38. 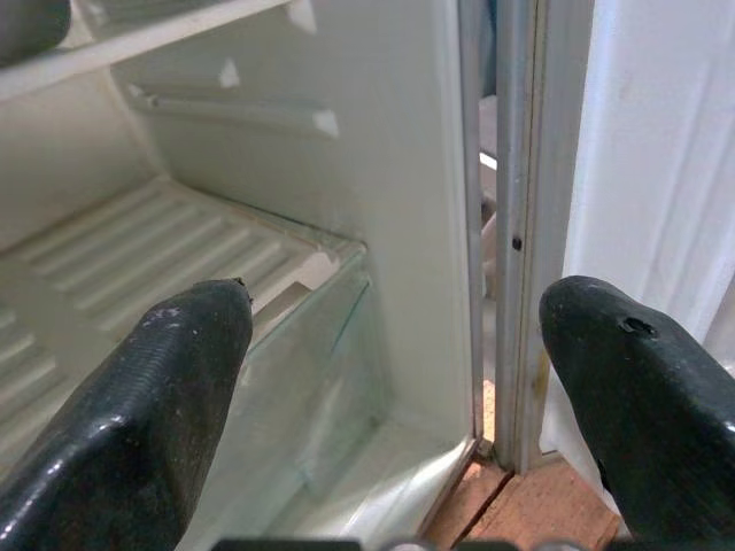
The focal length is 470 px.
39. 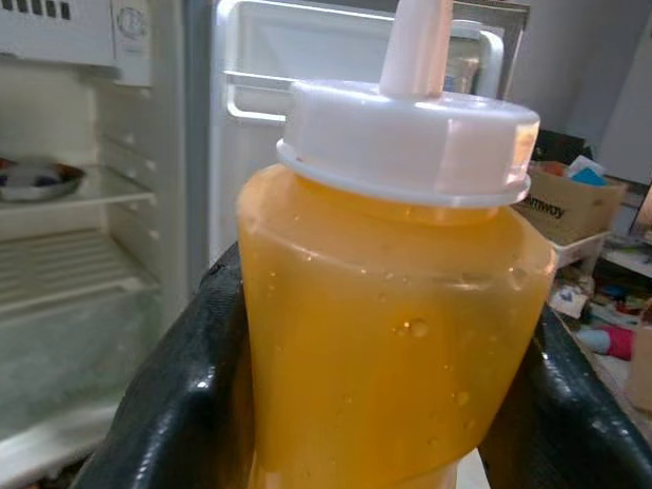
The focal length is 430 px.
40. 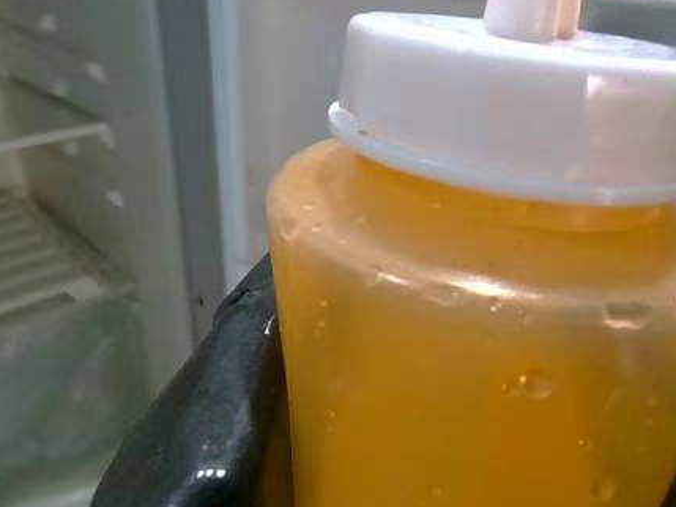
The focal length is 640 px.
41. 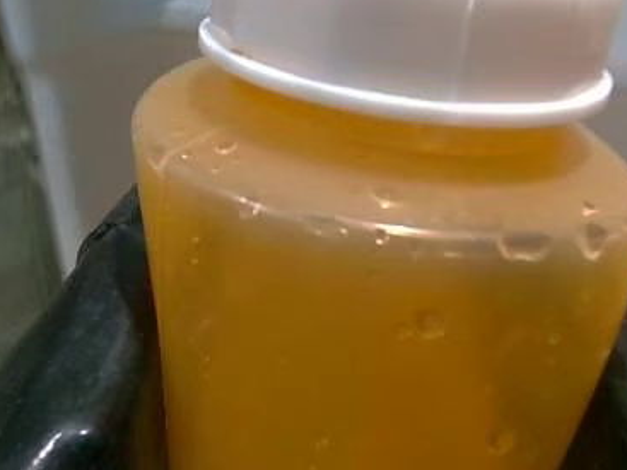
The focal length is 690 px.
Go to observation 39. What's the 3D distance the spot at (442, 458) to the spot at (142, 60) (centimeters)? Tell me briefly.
Roughly 70.3 cm in a straight line.
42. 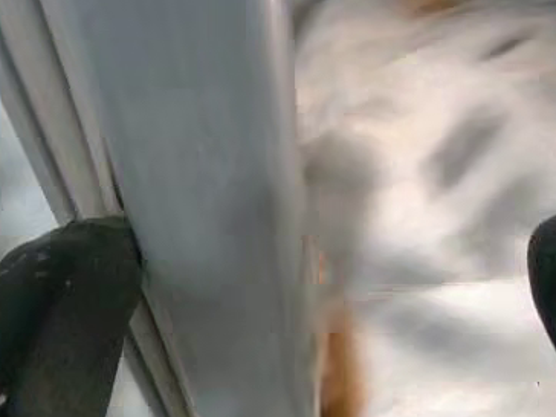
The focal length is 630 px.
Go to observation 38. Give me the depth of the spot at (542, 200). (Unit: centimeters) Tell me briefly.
The spot at (542, 200) sits about 26.2 cm away.
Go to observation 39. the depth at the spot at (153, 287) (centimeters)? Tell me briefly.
Estimated at 78.1 cm.
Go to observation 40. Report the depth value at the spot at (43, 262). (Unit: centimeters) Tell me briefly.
Roughly 69.4 cm from the viewpoint.
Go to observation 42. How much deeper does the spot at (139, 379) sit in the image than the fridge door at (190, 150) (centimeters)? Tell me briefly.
Depth difference is 4.9 cm.
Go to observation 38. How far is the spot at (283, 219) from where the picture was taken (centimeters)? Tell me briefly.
39.2 cm from the camera.
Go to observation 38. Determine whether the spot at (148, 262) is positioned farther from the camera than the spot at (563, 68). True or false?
true
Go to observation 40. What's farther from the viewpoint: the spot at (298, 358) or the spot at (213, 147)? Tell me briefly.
The spot at (213, 147) is further.
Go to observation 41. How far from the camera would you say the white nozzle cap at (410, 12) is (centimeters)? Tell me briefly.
About 5.3 cm from the camera.
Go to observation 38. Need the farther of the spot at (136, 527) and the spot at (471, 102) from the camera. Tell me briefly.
The more distant is the spot at (471, 102).
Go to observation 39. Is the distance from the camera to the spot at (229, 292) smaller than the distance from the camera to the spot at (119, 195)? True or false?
true
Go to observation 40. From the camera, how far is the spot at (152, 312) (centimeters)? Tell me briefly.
Roughly 72.1 cm.
